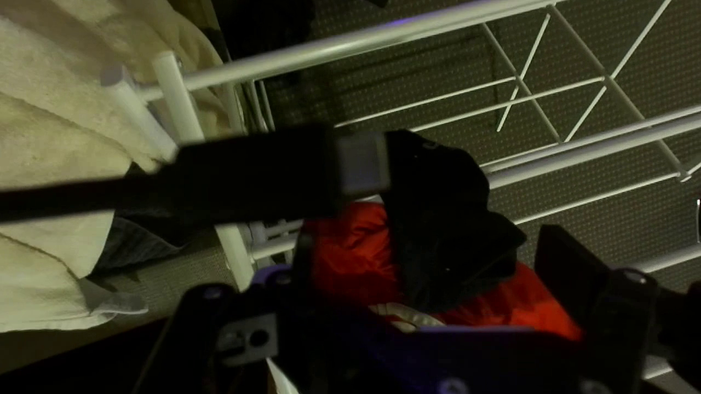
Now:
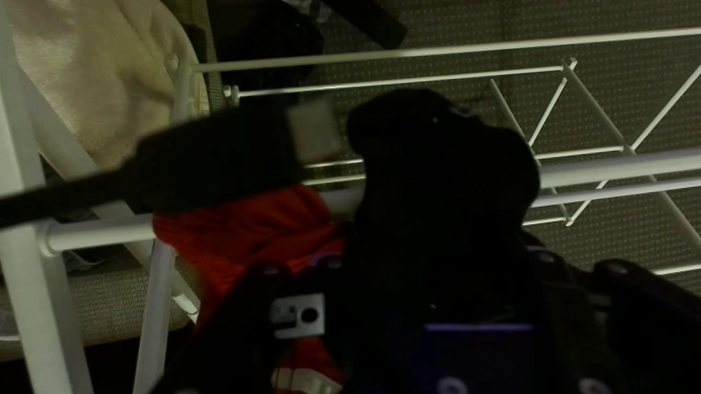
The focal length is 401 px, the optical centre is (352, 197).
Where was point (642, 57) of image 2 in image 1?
out of view
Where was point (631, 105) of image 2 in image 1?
[615, 23]
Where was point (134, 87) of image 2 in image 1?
hidden
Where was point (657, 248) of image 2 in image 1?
[646, 154]
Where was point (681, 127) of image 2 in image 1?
[664, 37]
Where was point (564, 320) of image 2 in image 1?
on the gripper
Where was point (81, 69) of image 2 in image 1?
hidden
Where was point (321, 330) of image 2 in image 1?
on the gripper
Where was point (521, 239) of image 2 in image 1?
on the gripper
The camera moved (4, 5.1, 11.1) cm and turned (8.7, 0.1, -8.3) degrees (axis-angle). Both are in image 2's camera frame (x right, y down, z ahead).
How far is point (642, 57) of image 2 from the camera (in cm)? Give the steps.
Same point in image 1: out of view, so can't triangulate
Depth ≈ 121.4 cm
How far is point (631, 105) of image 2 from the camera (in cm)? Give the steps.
Same point in image 1: (615, 23)
Lens distortion: small
With the camera's turn undone = (615, 23) rotated by (-8.7, -0.1, 8.3) degrees = (619, 128)
Disparity in y = 128 − 105 = 23 px
Pixels from centre = 128 − 197 = -69 px
Depth = (focal length × move down − pixels from centre × move ahead) / disparity = (401 × 5.1 − (-69) × 11.1) / 23 = (2045.1 − (-765.9)) / 23 = 2811 / 23 = 122.2 cm
